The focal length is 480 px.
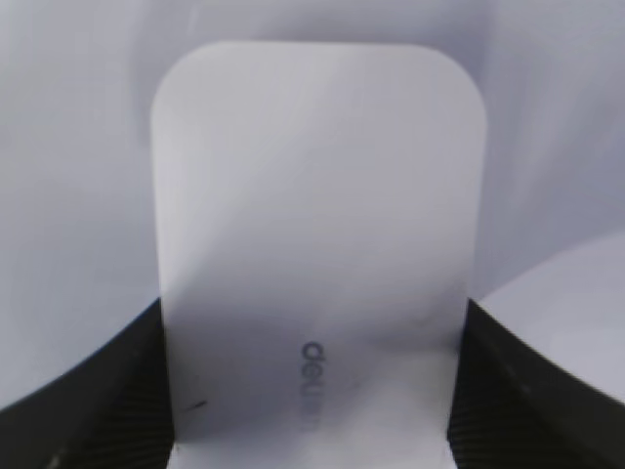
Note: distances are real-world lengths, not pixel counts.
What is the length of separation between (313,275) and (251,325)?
17mm

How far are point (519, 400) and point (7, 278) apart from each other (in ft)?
0.46

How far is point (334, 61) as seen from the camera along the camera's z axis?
8.3 centimetres

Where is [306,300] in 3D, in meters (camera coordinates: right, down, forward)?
(-0.002, 0.017, 0.095)

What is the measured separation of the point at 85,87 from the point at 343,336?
8.9cm

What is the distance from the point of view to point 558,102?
12.2cm

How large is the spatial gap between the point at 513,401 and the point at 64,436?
0.07m

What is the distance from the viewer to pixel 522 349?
8.7cm

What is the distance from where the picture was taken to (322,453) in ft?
0.35

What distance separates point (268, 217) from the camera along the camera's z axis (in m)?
0.09

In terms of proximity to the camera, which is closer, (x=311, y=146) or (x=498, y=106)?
(x=311, y=146)

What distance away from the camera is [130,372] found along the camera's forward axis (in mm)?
82

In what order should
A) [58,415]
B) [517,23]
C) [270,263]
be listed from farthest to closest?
[517,23] > [270,263] > [58,415]

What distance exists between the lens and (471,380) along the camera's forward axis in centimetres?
9.4

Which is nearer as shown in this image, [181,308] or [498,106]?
[181,308]

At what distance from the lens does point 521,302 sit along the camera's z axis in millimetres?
143

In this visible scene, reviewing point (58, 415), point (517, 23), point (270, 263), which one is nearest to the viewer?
point (58, 415)

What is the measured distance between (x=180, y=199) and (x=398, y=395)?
61mm

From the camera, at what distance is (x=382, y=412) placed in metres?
0.10

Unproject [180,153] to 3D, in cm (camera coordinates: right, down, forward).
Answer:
(-2.4, -1.1, 8.7)

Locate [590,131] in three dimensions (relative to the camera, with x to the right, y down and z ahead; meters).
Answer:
(0.071, -0.022, 0.125)

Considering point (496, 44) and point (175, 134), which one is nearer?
point (175, 134)

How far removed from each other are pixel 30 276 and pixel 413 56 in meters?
0.12
